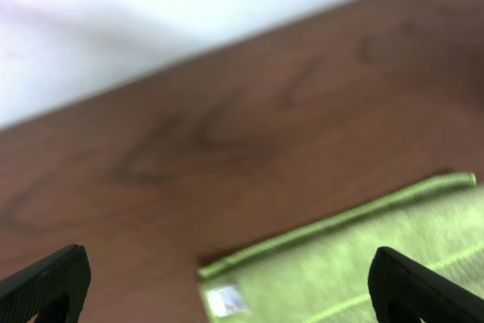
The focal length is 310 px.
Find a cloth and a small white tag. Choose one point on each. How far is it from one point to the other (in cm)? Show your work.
Cloth: pixel (292, 280), depth ≈ 26.3 cm
Small white tag: pixel (225, 300), depth ≈ 25.1 cm
Difference across the image ≈ 5.9 cm
Depth difference = 26.3 − 25.1 = 1.2 cm
Total distance = √(difference across the image² + depth difference²) = √(5.9² + 1.2²) = 6.0 cm
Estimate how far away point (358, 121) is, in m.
0.35
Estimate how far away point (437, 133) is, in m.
0.35
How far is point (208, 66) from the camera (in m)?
0.37
